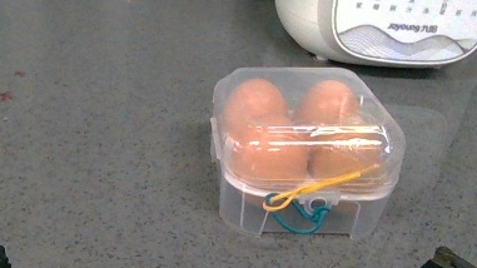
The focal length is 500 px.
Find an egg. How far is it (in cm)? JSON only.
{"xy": [268, 153], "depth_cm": 26.1}
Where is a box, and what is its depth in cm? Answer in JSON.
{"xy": [308, 147], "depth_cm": 26.3}
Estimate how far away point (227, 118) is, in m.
0.281
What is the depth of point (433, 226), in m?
0.300
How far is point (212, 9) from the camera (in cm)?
67.7
